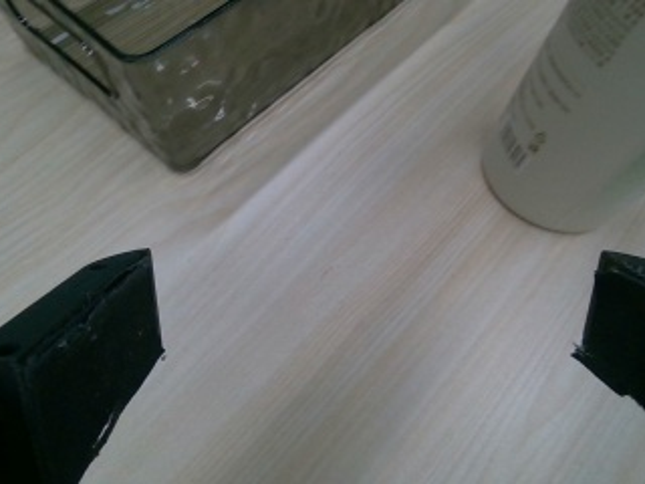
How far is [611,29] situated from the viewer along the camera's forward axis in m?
0.144

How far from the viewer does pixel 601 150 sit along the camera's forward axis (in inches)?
6.85

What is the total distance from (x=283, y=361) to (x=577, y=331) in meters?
0.139

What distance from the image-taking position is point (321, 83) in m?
0.266

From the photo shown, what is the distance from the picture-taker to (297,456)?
0.178 m

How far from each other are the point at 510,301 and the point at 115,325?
18.4 centimetres

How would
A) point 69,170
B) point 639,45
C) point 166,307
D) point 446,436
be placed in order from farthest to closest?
point 69,170, point 166,307, point 446,436, point 639,45

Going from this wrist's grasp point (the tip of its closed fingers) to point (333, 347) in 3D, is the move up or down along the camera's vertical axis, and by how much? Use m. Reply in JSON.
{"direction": "down", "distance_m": 0.040}

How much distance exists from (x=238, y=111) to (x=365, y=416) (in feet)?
0.535

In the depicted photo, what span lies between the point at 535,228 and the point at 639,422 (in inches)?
3.88

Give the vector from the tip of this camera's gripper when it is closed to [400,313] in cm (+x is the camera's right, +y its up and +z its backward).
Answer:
(2.5, -2.6, -9.2)

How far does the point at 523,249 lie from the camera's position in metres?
0.222

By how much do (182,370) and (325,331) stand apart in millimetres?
65

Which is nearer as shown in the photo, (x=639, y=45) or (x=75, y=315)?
(x=75, y=315)

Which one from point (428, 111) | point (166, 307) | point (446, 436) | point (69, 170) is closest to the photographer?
point (446, 436)

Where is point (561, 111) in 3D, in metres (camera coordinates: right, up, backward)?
(0.097, 0.053, -0.175)

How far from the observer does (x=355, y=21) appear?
26.9 centimetres

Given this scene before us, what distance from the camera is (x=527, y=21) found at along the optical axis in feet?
0.988

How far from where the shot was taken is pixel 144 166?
236mm

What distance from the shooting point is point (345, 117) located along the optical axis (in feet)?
0.838

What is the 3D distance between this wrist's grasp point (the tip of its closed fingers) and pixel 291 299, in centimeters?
9.9

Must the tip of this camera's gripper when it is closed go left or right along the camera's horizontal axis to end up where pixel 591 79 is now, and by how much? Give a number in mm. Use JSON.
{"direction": "right", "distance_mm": 87}

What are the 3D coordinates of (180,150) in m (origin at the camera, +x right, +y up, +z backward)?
(-0.070, 0.045, -0.217)

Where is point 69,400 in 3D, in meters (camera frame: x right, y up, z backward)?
(-0.037, -0.023, -0.064)

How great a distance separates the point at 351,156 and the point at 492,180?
3.03 inches

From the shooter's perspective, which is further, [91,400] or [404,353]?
[404,353]
